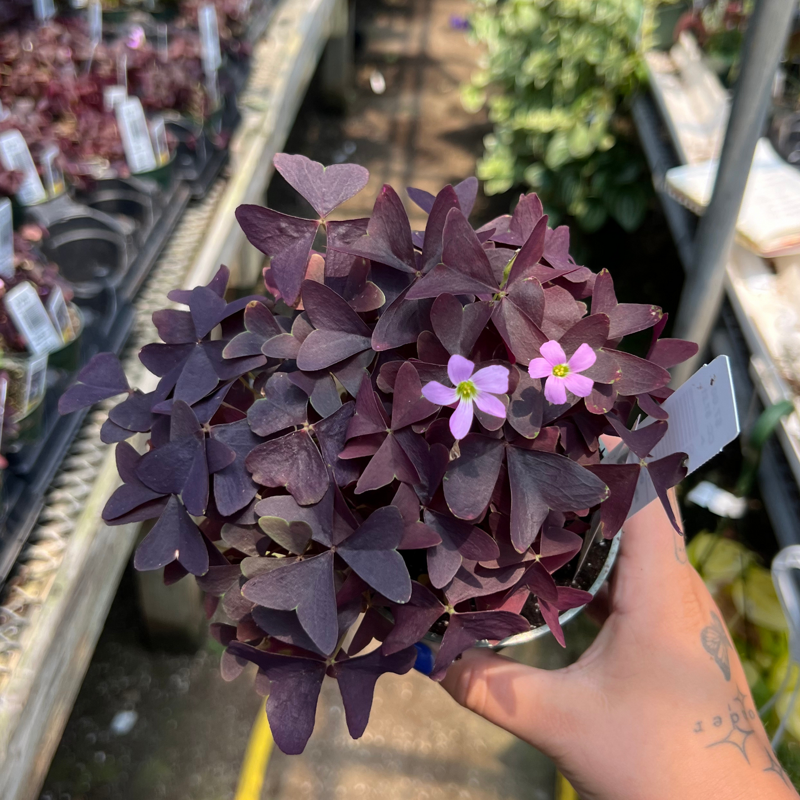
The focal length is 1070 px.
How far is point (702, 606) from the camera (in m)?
0.43
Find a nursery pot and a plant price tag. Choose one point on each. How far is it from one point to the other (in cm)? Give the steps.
Nursery pot: at (572, 613), depth ≈ 41.4 cm
Plant price tag: at (693, 424), depth ≈ 36.1 cm
Gap across the image ≈ 8.1 cm
Depth gap = 41.4 - 36.1 = 5.3 cm
Total distance = √(gap across the image² + depth gap²) = √(8.1² + 5.3²) = 9.7 cm
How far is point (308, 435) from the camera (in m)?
0.34
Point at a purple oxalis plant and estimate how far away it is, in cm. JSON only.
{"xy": [386, 438], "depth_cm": 33.8}
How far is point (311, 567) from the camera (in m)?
0.33
